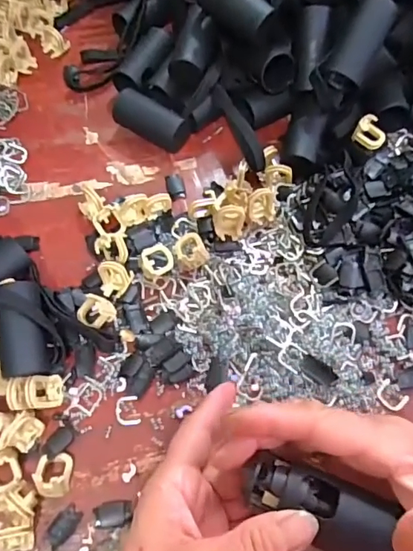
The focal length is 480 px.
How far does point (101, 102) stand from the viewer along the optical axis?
43.2 cm

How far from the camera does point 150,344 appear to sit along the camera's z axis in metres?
0.334

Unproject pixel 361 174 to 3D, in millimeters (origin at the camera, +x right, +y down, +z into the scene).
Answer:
(121, -79, 379)

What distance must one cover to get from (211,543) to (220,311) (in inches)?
6.68

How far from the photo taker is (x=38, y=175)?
1.319 feet

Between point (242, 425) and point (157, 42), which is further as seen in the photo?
point (157, 42)

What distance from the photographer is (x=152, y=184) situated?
0.400 meters

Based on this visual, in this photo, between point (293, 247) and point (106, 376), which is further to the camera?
point (293, 247)

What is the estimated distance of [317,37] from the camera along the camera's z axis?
1.240ft

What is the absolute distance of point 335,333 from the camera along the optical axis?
0.343 meters

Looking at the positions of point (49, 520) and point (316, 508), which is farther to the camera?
point (49, 520)

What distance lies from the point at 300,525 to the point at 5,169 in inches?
13.41

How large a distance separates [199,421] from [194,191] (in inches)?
8.22

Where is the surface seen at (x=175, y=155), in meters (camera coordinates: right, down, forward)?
(-0.026, -0.103, 0.412)

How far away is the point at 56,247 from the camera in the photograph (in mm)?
373

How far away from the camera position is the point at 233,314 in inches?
13.31

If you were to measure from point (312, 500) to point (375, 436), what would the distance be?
39 millimetres

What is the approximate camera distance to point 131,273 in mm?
359

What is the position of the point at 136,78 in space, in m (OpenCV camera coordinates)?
(-0.060, -0.166, 0.409)

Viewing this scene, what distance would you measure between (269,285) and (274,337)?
4.6 centimetres

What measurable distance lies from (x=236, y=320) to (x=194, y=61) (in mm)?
210

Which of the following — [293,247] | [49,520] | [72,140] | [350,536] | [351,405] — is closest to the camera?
[350,536]

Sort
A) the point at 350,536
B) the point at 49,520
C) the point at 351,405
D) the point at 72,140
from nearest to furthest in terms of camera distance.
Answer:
the point at 350,536
the point at 49,520
the point at 351,405
the point at 72,140
